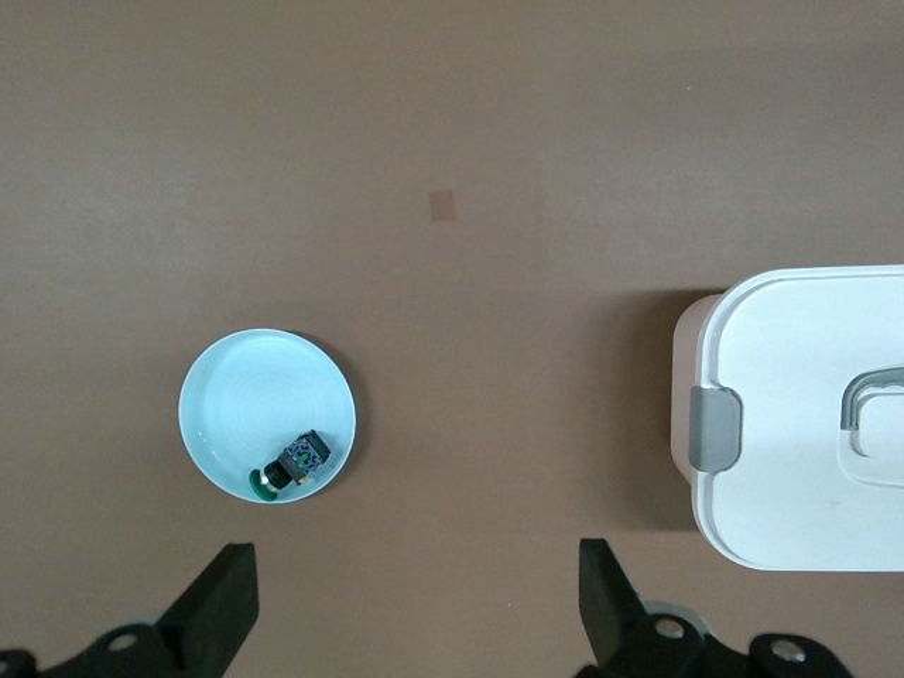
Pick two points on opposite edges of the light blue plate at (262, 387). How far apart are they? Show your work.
Real size ≈ 18.6 cm
Opposite edges: (180, 415), (355, 415)
Apparent size = 355 - 180 = 175 px
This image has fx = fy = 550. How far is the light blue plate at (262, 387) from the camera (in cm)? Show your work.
Distance from the camera = focal length * real size / apparent size = 550 * 18.6 / 175 = 58.5 cm
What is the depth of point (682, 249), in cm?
54.2
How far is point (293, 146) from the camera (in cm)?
54.7
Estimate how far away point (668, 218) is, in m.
0.540
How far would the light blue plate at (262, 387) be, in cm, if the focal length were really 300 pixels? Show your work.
Distance from the camera = focal length * real size / apparent size = 300 * 18.6 / 175 = 31.9 cm
